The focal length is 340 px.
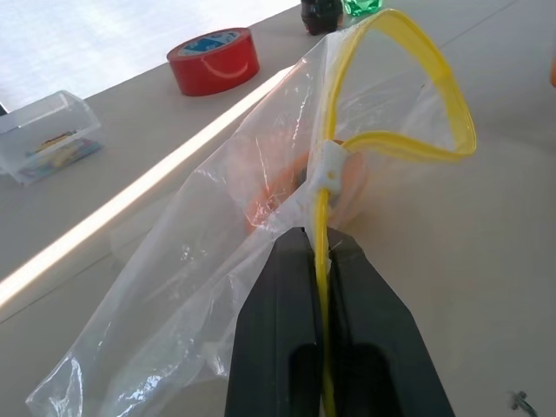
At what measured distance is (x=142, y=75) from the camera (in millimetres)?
606

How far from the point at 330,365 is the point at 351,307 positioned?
1.3 cm

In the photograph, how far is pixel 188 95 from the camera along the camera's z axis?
47.1 cm

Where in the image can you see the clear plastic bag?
[261,261]

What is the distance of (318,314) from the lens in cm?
6.5

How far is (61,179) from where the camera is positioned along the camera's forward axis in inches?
14.69

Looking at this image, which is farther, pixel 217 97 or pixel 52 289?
pixel 217 97

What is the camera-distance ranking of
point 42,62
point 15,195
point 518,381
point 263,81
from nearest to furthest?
point 518,381, point 15,195, point 263,81, point 42,62

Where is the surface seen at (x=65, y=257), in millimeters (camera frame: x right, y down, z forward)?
(-163, 35, 264)

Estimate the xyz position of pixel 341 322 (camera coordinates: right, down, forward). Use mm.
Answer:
(11, 20, 62)

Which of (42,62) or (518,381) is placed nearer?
(518,381)

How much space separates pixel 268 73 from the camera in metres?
0.478

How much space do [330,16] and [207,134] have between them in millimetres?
315

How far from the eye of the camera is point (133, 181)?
333 millimetres

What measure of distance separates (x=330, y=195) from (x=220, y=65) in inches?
16.01

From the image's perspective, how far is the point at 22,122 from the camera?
0.406m

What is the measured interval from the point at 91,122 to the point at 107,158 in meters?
0.094

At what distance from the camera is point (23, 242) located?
29.3 centimetres
